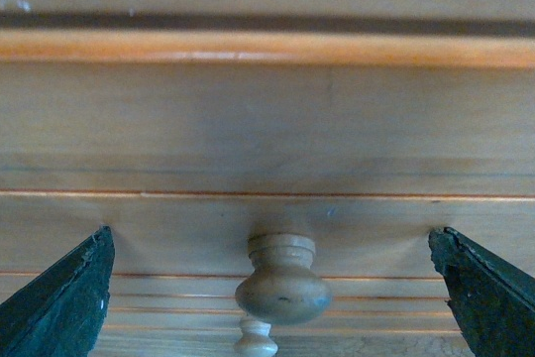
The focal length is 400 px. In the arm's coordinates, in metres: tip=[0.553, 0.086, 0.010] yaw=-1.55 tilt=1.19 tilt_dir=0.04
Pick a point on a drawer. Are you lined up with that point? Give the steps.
Drawer: at (165, 132)
Going straight down, the gripper lands at: (266, 236)
Offset right in the image ≈ -0.018 m
Offset up in the image ≈ -0.004 m
Image right, in the arm's axes = (cos(yaw), sin(yaw)) = (cos(-1.55), sin(-1.55)) = (0.021, -1.000)
Image up, in the arm's axes = (-sin(yaw), cos(yaw)) = (1.000, 0.021)
Move = offset right * image right + offset up * image up = -0.018 * (0.021, -1.000) + (-0.004) * (1.000, 0.021) = (-0.004, 0.018) m
Target = tip + move = (0.553, 0.086) + (-0.004, 0.018) = (0.549, 0.104) m
Distance to move = sqrt((-0.004)^2 + 0.018^2) = 0.018 m
Lined up (within 0.02 m)? 0.018 < 0.02, so yes
